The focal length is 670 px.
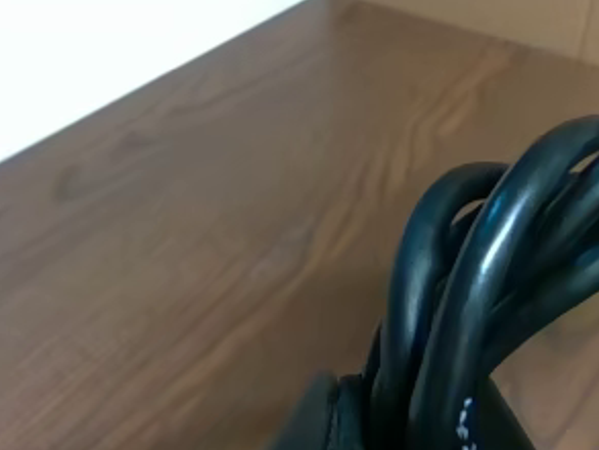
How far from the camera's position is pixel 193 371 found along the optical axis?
0.493m

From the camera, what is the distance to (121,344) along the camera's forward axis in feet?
1.689

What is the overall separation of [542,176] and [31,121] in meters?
0.699

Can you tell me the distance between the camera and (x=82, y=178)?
2.191 ft

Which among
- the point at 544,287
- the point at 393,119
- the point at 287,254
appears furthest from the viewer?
the point at 393,119

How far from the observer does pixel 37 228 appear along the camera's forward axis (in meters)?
0.619

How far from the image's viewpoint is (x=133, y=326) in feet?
1.731

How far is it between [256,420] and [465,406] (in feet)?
1.323

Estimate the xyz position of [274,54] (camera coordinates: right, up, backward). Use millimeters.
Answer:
(-30, 221, -859)

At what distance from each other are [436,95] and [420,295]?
73.0 centimetres

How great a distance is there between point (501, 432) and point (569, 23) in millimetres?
870

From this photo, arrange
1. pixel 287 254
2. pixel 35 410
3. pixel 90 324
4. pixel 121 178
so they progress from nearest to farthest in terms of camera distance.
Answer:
pixel 35 410, pixel 90 324, pixel 287 254, pixel 121 178

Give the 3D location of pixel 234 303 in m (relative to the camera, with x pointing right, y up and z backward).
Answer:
(-0.049, -0.060, -0.540)

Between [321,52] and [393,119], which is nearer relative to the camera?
[393,119]

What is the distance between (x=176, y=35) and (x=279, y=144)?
21.8 centimetres

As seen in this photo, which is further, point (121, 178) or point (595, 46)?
point (595, 46)

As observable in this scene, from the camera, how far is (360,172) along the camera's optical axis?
2.171 feet

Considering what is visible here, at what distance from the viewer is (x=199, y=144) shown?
0.708 m

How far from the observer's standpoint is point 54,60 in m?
0.697

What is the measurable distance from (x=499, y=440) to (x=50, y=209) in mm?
617

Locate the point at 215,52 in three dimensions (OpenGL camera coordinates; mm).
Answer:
(-105, 222, -865)

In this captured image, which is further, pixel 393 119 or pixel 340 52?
pixel 340 52

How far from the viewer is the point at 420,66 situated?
0.830m
